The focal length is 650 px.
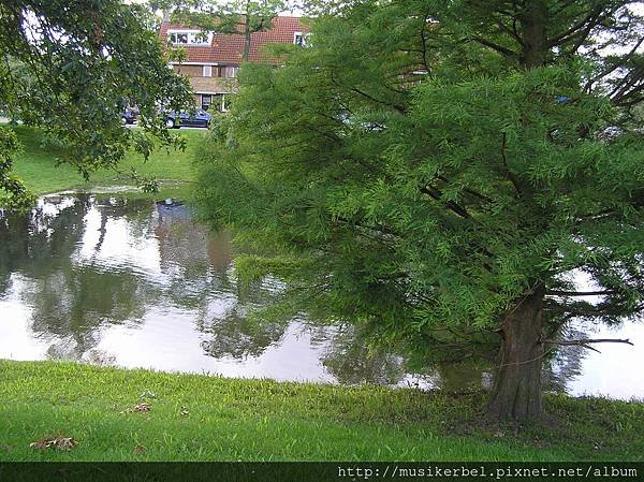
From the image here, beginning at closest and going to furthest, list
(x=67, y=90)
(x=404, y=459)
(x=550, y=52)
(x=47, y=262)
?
1. (x=404, y=459)
2. (x=67, y=90)
3. (x=550, y=52)
4. (x=47, y=262)

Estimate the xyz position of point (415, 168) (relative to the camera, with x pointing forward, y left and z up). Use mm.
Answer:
(4934, -711, 552)

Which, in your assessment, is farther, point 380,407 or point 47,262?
point 47,262

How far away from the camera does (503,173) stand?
5.04m

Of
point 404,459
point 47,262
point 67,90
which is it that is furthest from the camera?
point 47,262

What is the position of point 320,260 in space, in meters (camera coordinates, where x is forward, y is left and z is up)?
(6.41, 0.02, -0.19)

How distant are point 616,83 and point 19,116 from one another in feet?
19.3

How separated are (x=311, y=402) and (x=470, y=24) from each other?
432 centimetres

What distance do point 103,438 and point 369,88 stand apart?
11.9ft

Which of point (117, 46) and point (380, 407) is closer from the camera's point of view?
point (117, 46)

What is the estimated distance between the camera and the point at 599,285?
569cm

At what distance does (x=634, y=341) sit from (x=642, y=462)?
748cm

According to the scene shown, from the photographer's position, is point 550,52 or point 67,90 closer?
point 67,90

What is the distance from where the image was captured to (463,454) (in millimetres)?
4941

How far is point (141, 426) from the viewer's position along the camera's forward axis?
17.1ft

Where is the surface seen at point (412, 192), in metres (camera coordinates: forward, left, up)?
(4.72, -0.66, 0.35)

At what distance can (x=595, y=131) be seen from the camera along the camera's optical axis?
5.30m

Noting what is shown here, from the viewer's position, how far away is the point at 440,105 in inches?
178

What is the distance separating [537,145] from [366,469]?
8.10 feet

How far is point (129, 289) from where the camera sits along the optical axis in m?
13.5

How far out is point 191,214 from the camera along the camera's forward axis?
6648 millimetres

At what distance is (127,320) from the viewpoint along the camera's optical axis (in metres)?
11.7

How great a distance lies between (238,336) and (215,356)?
0.96 m
